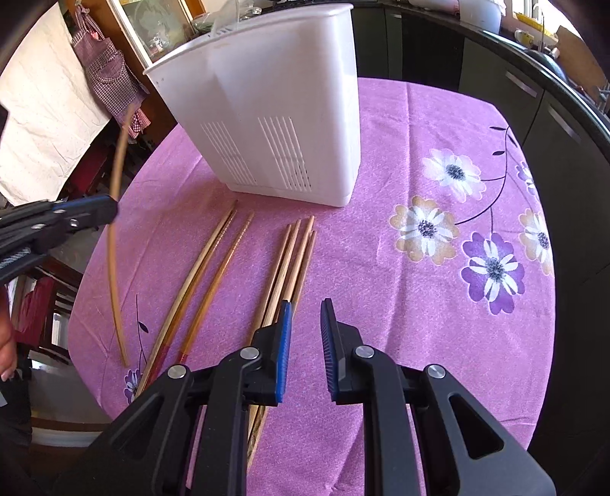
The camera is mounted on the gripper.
> How far away does the point at x=184, y=303 sit from the point where this was shot?
190mm
> Which is nearer in depth, the point at x=359, y=387 or the point at x=267, y=290?
the point at x=359, y=387
> If you measured straight from the point at x=161, y=106 to the point at x=115, y=361 with a ruler, what would you get?
1284mm
> What's the depth of the point at x=401, y=155 in this frame?
217mm
> How far into the scene is the point at x=115, y=361, counting from the camera?
178mm
> How far from the point at x=267, y=290 is the point at x=259, y=335?
90mm
> Let me know the depth of the point at x=259, y=335.
91mm
> How far off is the point at x=161, y=106 from whoever took this picture?
912mm
